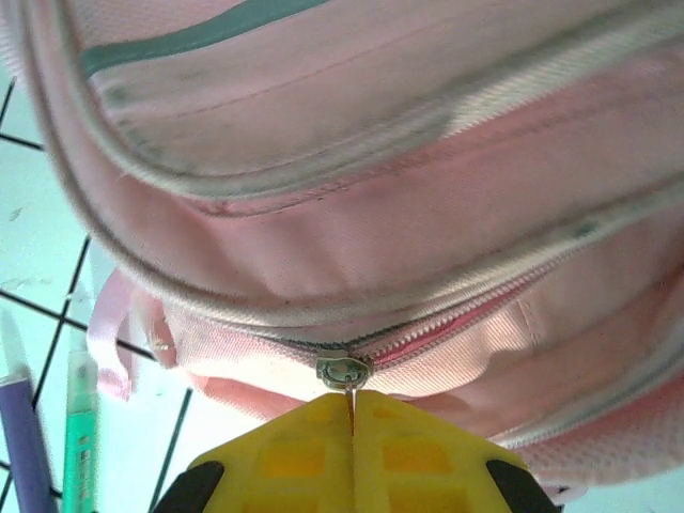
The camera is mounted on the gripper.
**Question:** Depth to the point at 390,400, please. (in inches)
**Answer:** 3.3 inches.

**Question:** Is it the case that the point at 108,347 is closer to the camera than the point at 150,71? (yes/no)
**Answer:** No.

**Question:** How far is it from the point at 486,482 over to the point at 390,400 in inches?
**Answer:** 1.1 inches.

